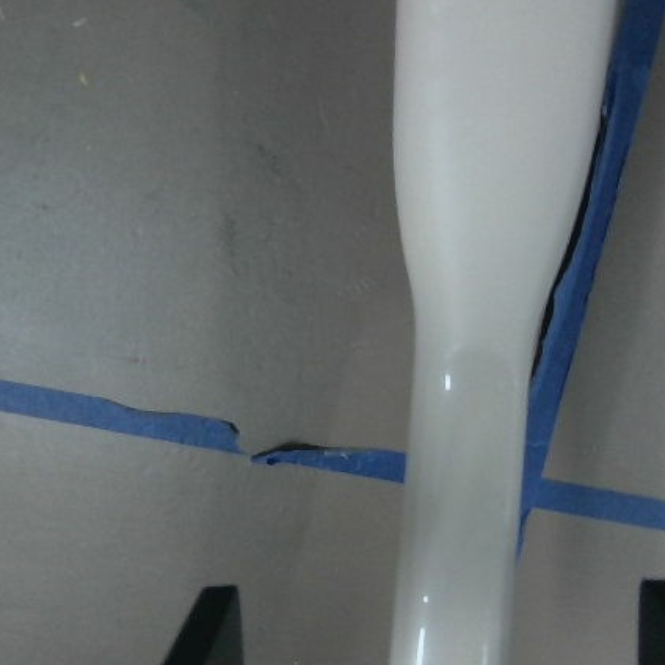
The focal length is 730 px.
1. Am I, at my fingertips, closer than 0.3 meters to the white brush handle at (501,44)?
Yes.
